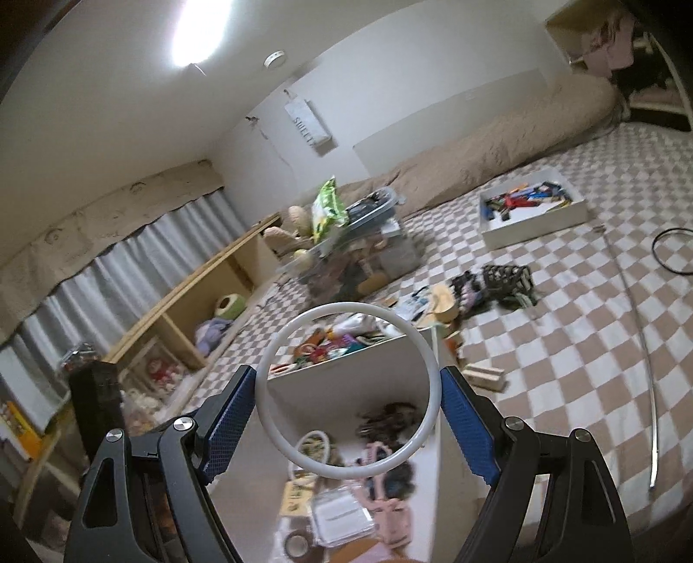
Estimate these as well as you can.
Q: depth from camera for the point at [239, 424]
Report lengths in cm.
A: About 8.6 cm from the camera.
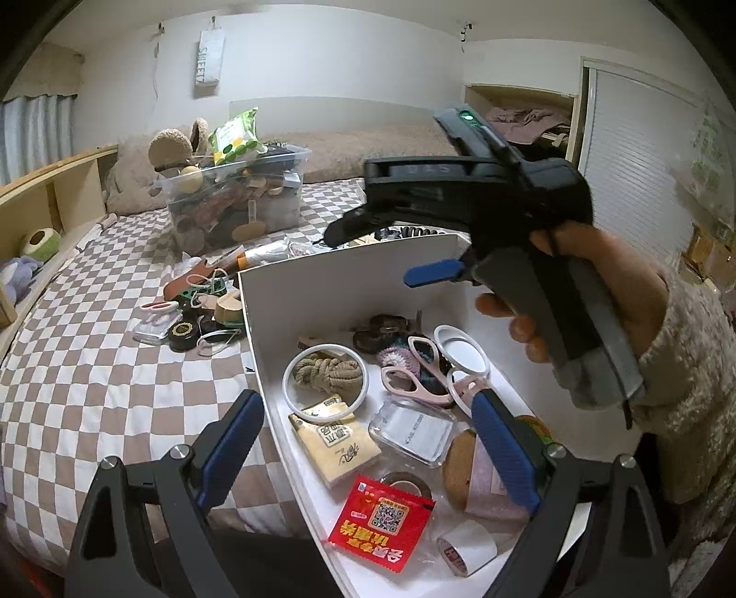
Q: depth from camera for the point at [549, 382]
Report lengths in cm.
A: About 25.0 cm from the camera.
